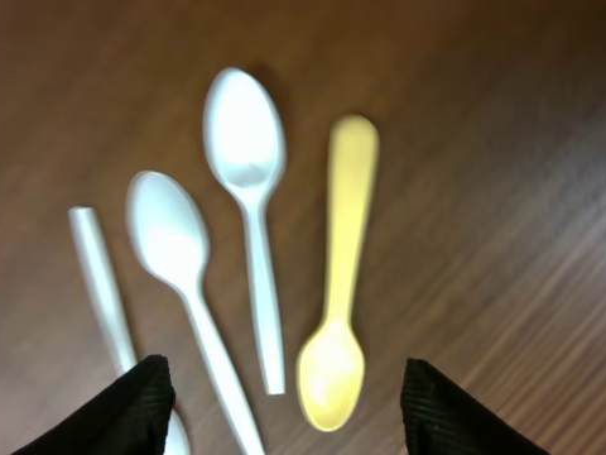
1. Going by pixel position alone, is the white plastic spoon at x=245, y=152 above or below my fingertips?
above
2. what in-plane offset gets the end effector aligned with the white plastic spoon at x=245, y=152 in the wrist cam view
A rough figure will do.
left: 2 cm / up: 2 cm
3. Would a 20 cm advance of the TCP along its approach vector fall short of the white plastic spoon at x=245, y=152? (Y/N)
N
